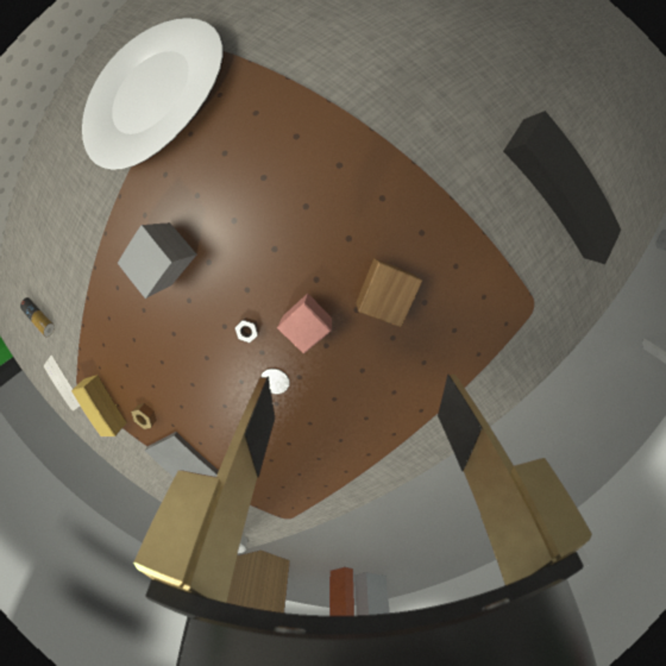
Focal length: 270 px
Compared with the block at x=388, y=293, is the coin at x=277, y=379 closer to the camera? No
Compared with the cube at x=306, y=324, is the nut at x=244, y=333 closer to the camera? No
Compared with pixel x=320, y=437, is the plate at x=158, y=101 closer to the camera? Yes
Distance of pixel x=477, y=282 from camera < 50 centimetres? Yes
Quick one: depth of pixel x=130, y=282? Its depth is about 19.3 centimetres.
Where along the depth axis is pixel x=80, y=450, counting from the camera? The camera is 146.9 centimetres from pixel x=80, y=450.
